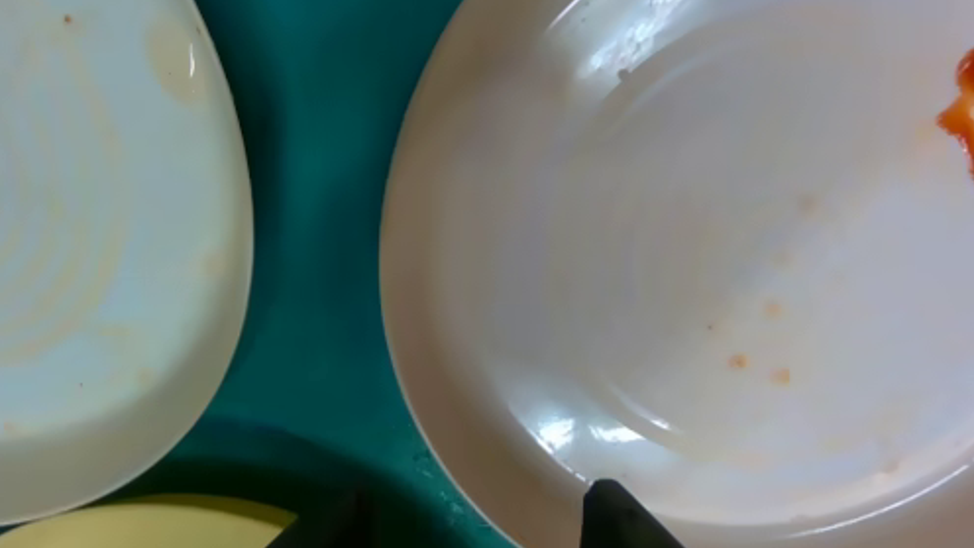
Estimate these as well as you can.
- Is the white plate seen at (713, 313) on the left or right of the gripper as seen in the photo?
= right
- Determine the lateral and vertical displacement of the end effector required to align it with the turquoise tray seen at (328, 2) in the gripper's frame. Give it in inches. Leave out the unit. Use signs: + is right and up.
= -1.3, +2.6
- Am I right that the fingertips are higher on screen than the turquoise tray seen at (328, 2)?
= No.
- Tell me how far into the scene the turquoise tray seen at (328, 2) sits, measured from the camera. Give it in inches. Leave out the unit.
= 5.5
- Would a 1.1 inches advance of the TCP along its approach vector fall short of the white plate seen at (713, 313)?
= Yes.
